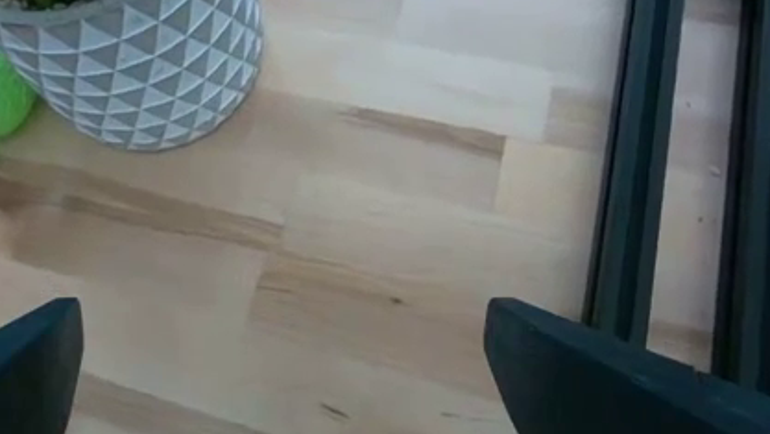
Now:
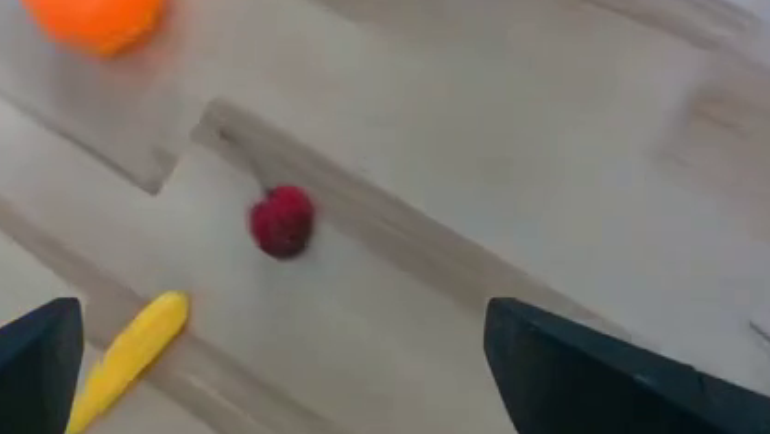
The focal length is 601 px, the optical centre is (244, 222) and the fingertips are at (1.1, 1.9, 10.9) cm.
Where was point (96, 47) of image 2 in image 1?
out of view
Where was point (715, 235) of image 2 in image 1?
[289, 356]
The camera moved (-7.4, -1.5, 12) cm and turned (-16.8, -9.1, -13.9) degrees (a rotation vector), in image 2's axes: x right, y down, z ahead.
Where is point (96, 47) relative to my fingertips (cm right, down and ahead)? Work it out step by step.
Match in image 1: out of view, so can't triangulate
Depth ≈ 20.9 cm
Right of the camera = (x - centre x) · depth / focal length = (96 - 244) · 20.9 / 601 = -5.1 cm
Down from the camera = (y - centre y) · depth / focal length = (47 - 222) · 20.9 / 601 = -6.1 cm
Offset = (right, down, depth) - fingertips = (-5.1, -6.1, 20.9) - (1.1, 1.9, 10.9) = (-6.2, -8.0, 10.0) cm
Between the fingers? no
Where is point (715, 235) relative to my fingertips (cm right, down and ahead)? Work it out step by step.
Match in image 1: (289, 356)
Lens distortion: small
With the camera's turn undone = (289, 356) rotated by (16.8, 9.1, 13.9) degrees = (372, 198)
Shift in x = 372 - 715 = -343 px
Pixels from centre = 372 - 244 = 128 px
Depth = (focal length · move right - pixels from centre · move ahead) / shift = (601 · (-7.4) - 128 · 12) / (-343) = (-4447.4 - 1536) / (-343) = -5983.4 / (-343) = 17.4 cm
Right of the camera ≈ 13.8 cm
Down from the camera ≈ 0.4 cm
Offset = (right, down, depth) - fingertips = (13.8, 0.4, 17.4) - (1.1, 1.9, 10.9) = (12.7, -1.5, 6.5) cm
Between the fingers? no
